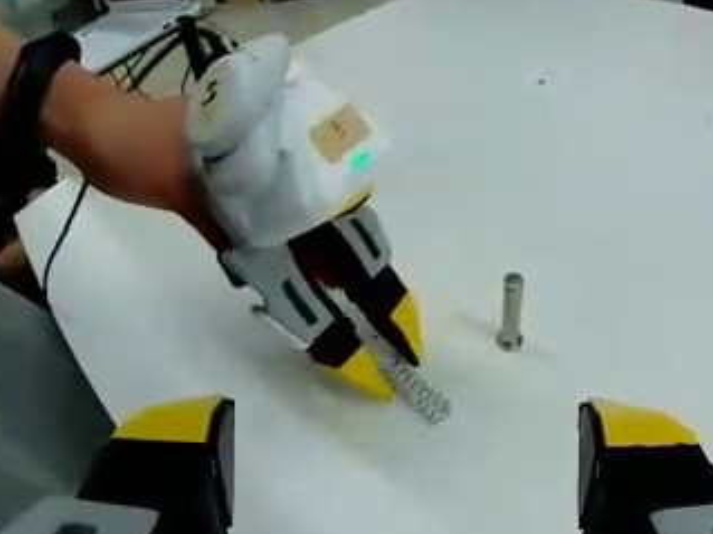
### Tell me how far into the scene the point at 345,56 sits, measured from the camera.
28.3 inches

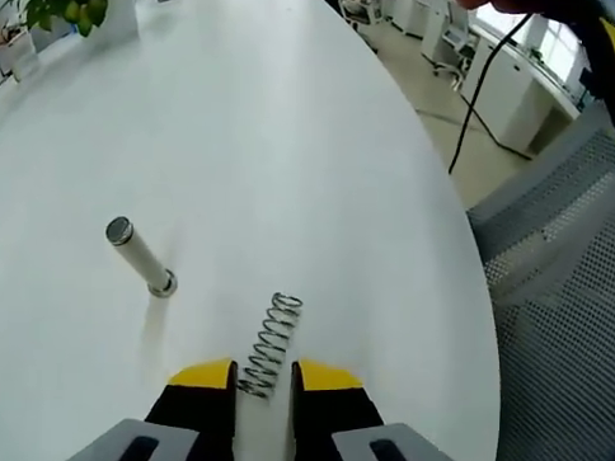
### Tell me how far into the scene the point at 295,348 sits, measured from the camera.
4.9 inches

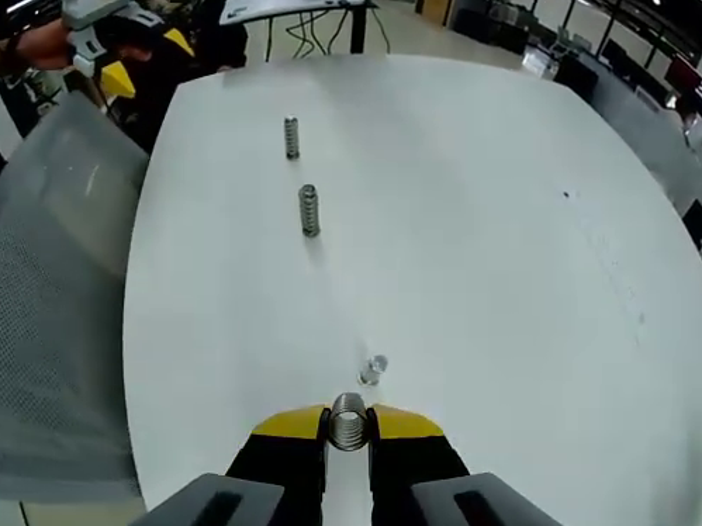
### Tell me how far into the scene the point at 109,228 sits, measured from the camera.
11.2 inches

